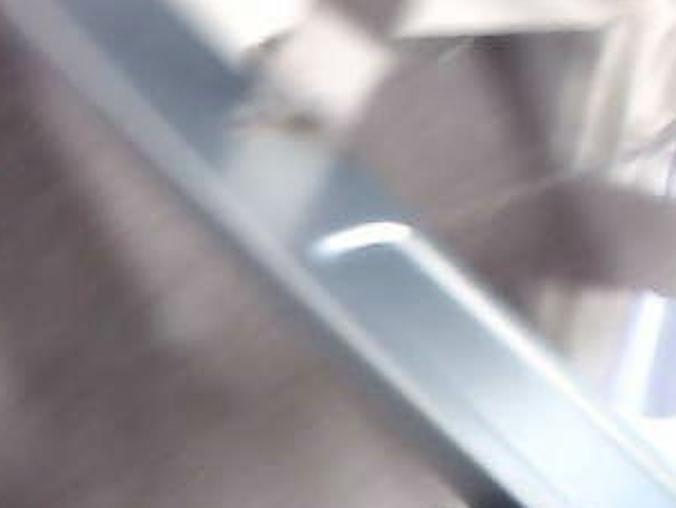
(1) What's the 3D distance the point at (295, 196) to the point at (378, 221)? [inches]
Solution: 0.5 inches
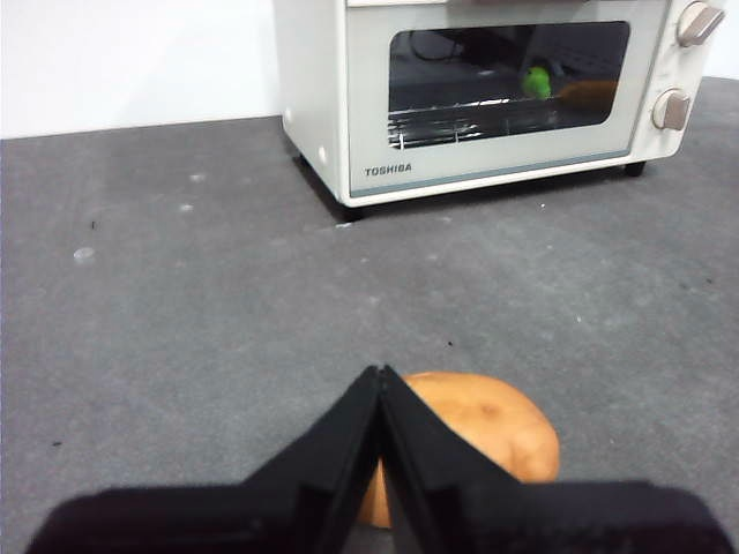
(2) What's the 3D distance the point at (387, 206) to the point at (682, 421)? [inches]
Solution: 11.8 inches
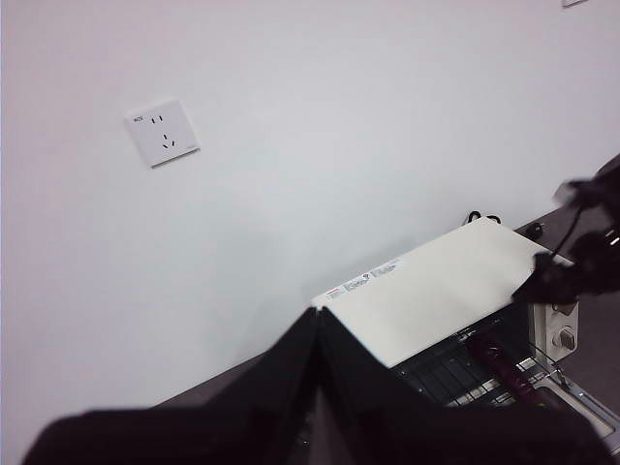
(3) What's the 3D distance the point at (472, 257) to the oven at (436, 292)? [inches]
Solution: 3.9 inches
